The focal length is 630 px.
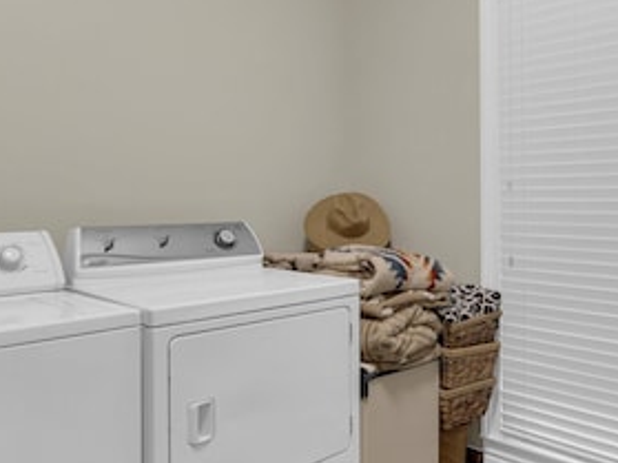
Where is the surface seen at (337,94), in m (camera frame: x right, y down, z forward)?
(0.16, -0.66, 3.01)

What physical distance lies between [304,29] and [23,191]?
1348 mm

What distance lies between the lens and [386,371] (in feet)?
6.82

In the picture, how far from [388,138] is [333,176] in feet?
1.16

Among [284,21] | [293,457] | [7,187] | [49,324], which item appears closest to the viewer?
[49,324]

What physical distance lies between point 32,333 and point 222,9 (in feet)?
5.32

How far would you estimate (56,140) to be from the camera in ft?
7.59

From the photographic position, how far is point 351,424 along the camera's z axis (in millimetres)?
2006

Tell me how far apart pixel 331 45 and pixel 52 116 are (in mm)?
1271

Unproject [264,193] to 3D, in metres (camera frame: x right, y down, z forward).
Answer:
(-0.17, -0.17, 2.80)

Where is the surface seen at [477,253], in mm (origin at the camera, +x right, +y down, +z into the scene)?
(681, 88, 2429)

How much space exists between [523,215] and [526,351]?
1.69 ft

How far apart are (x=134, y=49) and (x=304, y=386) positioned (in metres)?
1.40

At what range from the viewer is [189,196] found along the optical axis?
2.60 m

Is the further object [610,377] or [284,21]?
[284,21]

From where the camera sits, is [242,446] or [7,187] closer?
[242,446]

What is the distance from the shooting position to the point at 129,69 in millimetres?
2443

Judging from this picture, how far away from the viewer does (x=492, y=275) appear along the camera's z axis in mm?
2376

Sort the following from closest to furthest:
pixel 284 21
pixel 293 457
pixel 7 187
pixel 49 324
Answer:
pixel 49 324
pixel 293 457
pixel 7 187
pixel 284 21

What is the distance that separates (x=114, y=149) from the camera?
2426 mm

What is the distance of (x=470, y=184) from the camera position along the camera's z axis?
8.03 ft

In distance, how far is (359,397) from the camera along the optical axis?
79.9 inches

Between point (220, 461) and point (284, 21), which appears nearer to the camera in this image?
point (220, 461)
